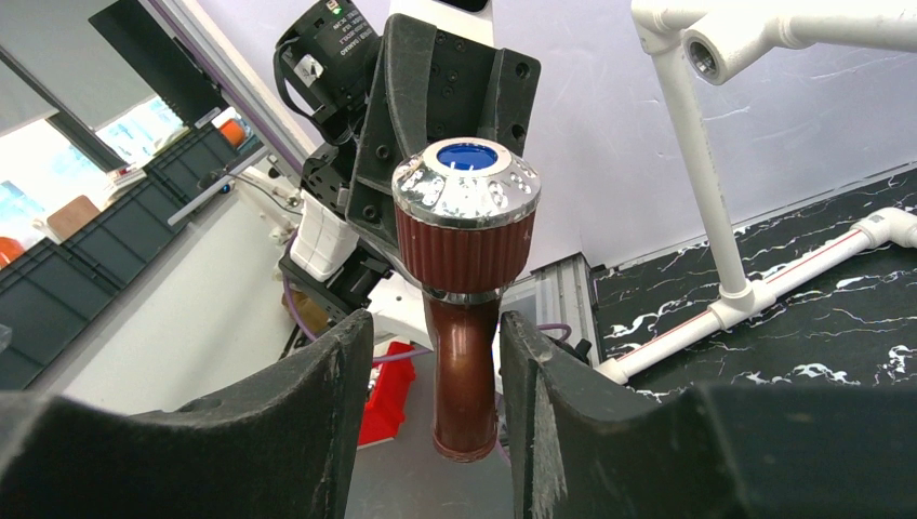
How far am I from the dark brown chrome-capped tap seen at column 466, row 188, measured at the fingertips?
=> about 5.3 centimetres
